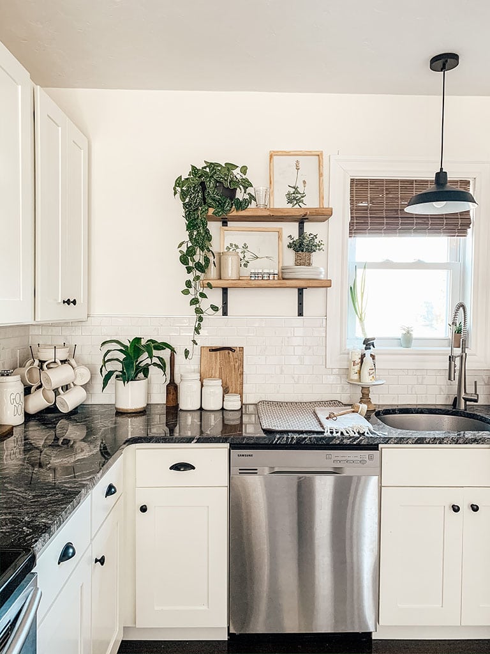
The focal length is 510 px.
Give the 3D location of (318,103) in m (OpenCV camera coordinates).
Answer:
(0.41, -1.23, 2.79)

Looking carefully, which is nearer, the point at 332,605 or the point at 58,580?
the point at 58,580

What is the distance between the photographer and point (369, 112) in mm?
2809

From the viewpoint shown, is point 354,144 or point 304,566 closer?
point 304,566

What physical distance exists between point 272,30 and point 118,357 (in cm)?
178

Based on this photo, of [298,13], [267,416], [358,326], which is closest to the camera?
[298,13]

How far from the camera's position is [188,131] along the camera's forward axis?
2.79 metres

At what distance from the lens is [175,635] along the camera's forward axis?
2.26m

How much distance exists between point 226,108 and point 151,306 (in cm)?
116

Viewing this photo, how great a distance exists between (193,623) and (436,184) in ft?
7.23

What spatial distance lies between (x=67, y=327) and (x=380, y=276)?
5.89 ft

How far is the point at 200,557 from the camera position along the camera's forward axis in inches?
85.7

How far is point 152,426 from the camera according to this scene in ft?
7.59

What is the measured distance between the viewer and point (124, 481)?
214 cm

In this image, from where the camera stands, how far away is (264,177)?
2.80 m

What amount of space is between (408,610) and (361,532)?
0.42 metres

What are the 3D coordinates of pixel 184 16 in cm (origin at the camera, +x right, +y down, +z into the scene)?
(-24, -124, 204)

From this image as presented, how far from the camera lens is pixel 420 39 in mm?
2193

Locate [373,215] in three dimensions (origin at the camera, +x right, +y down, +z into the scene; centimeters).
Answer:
(72, -63, 286)

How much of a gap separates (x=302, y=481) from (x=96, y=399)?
1.27 m

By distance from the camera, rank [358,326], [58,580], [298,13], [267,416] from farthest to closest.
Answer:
[358,326], [267,416], [298,13], [58,580]

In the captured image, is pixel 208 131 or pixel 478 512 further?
pixel 208 131

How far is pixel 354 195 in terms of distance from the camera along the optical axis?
9.36 ft
